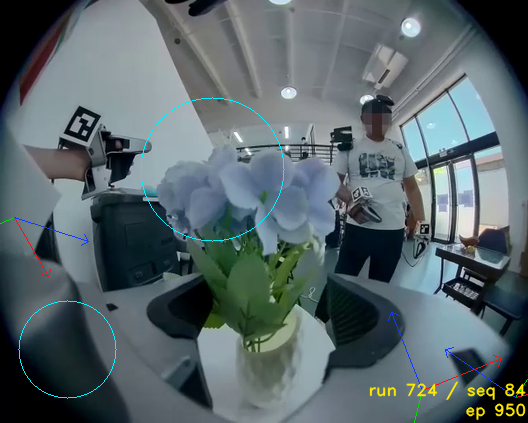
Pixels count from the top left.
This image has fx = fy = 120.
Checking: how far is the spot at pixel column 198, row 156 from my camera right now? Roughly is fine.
About 7ft.

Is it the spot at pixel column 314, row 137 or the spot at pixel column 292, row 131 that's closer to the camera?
The spot at pixel column 314, row 137.

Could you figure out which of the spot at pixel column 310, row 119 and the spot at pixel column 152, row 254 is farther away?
The spot at pixel column 310, row 119.

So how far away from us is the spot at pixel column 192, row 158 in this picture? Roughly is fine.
About 6ft.

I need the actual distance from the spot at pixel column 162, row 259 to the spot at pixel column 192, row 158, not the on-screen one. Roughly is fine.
About 6ft.

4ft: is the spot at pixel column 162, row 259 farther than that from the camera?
No.

